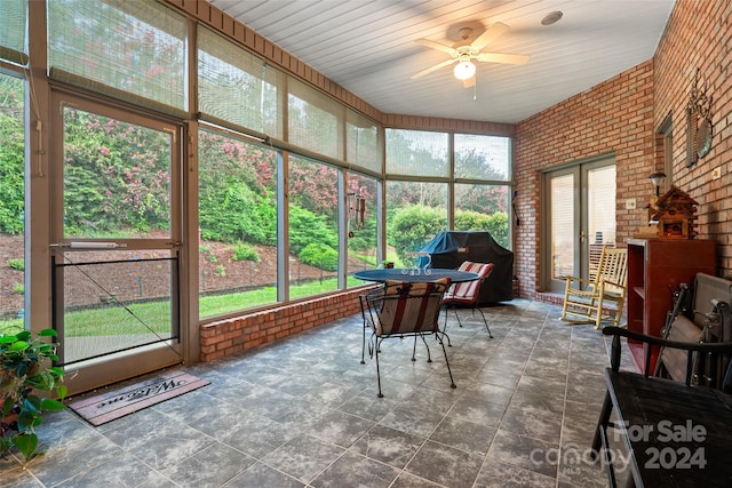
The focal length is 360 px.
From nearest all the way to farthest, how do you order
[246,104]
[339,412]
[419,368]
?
[339,412] → [419,368] → [246,104]

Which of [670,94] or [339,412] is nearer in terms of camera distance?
[339,412]

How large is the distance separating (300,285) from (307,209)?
92cm

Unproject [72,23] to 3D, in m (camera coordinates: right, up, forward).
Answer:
(-1.90, 1.43, 2.32)

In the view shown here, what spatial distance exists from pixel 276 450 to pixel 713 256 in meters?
2.89

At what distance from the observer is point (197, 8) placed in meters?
3.01

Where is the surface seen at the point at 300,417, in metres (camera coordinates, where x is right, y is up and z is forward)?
(-0.39, -1.02, 2.10)

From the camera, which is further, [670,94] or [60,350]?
[670,94]

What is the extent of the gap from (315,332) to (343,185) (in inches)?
79.6

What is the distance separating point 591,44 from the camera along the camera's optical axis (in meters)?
3.85

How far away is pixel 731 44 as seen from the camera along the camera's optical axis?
2057 millimetres

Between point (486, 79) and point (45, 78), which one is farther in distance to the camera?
point (486, 79)

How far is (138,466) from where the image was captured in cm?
166

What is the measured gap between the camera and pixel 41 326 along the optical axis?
221 centimetres

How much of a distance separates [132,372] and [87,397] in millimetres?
336

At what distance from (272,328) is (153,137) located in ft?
6.68

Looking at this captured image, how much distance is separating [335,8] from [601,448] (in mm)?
3680

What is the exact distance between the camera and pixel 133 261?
269 cm

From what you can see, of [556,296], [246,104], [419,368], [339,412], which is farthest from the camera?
[556,296]

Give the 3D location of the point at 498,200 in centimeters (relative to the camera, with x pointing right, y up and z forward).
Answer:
(239, 79, 648)

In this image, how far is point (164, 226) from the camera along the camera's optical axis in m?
2.89

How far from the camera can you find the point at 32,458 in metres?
1.72

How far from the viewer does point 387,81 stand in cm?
471
